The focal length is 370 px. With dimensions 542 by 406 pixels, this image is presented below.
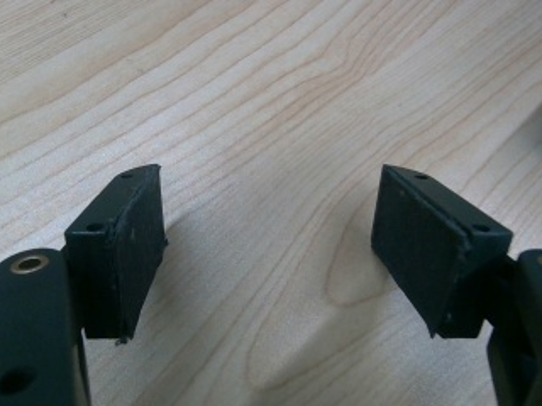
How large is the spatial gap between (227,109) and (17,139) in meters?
0.07

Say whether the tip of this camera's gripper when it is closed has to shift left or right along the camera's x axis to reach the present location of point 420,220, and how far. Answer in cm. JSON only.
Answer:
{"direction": "right", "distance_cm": 3.0}

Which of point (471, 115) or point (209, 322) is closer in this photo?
point (209, 322)

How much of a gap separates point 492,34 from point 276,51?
8.7 cm

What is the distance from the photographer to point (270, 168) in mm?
119

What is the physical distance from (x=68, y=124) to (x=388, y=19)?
0.13 meters

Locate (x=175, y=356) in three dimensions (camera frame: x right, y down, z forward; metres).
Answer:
(-0.025, 0.039, 0.093)

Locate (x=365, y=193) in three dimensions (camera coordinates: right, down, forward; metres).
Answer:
(0.029, -0.003, 0.118)

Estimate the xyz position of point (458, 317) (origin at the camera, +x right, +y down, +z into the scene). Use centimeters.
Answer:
(3.6, 2.2, 7.4)

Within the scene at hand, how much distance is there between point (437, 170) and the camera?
0.12 meters

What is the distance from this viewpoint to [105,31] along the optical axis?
0.459ft

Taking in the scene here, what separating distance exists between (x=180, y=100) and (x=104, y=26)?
0.164 feet

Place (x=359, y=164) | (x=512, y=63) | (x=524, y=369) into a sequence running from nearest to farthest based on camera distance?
1. (x=524, y=369)
2. (x=359, y=164)
3. (x=512, y=63)

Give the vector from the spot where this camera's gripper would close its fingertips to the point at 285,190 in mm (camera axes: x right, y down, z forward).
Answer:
(3, -6, 4)

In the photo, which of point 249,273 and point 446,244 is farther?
point 249,273

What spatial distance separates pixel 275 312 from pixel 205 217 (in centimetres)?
3.4

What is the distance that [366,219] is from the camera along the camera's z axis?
0.373 feet

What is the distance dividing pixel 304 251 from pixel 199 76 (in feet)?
0.24

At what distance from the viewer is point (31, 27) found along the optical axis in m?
0.14

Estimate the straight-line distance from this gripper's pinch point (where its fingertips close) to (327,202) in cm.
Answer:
1.6

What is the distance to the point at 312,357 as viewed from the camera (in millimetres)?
95

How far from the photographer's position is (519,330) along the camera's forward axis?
0.07 meters

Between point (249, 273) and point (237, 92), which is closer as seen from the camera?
point (249, 273)

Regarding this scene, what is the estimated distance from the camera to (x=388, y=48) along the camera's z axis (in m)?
0.15

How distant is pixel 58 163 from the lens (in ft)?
0.37

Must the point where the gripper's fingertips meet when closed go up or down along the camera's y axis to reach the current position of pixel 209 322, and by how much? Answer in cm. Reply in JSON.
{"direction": "down", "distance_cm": 3.0}

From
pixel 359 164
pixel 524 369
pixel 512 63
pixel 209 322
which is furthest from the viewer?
pixel 512 63
